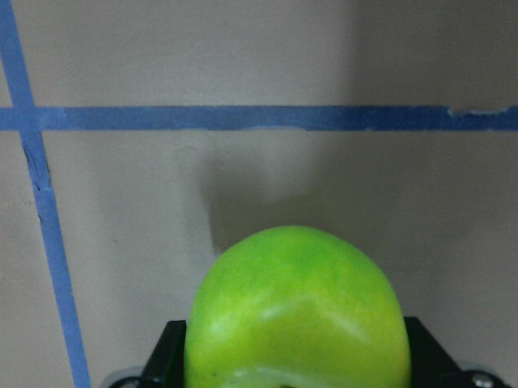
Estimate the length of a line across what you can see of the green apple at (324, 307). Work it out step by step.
True size ≈ 7.8 cm
Endpoints: (192, 307), (399, 307)
Apparent size = 399 − 192 = 207 px
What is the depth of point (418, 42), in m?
0.140
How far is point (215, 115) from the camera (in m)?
0.155
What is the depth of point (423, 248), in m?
0.170
